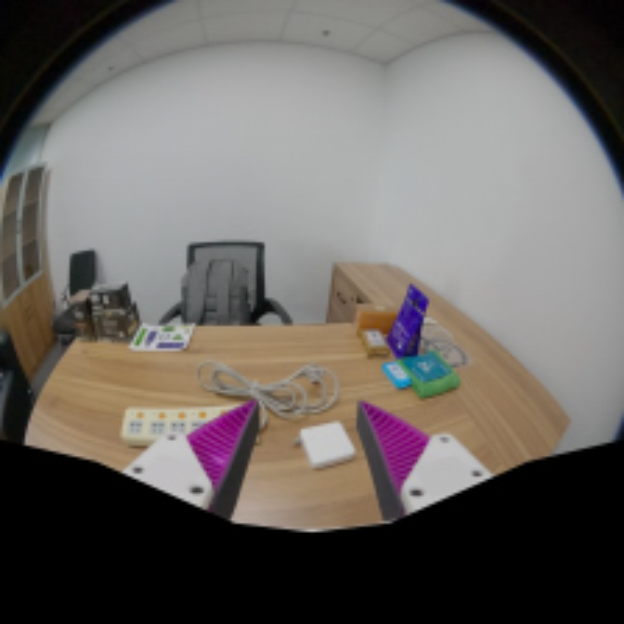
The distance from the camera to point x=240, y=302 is one thousand one hundred four millimetres.
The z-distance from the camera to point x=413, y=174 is one thousand two hundred eighty-four millimetres.
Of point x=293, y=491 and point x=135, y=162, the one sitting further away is point x=135, y=162.
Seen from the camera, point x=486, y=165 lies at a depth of seven hundred forty-two millimetres.
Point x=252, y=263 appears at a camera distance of one thousand one hundred ninety-nine millimetres.
